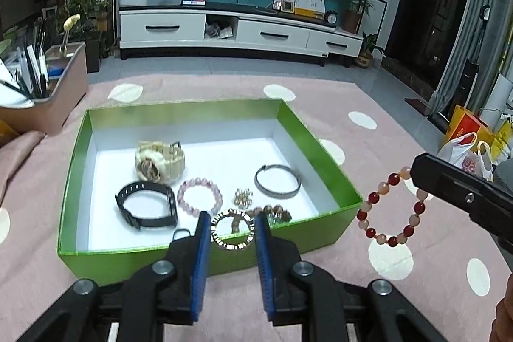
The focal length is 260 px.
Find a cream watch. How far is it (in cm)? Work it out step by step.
Location: (159, 161)
Edges: (135, 161), (185, 164)
Size in the image = √((185 − 135)² + (164 − 161)²) = 50 px
Real size ≈ 5.9 cm
Distance from the camera = focal length × real size ÷ size in the image = 260 × 5.9 ÷ 50 = 30.7 cm
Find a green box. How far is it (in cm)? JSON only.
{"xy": [341, 180], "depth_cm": 26.3}
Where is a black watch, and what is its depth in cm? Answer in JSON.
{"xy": [146, 205], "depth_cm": 28.5}
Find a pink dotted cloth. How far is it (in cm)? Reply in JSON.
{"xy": [429, 286], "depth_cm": 22.6}
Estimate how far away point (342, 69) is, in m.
2.175
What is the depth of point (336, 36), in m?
1.943
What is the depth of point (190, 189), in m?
0.313
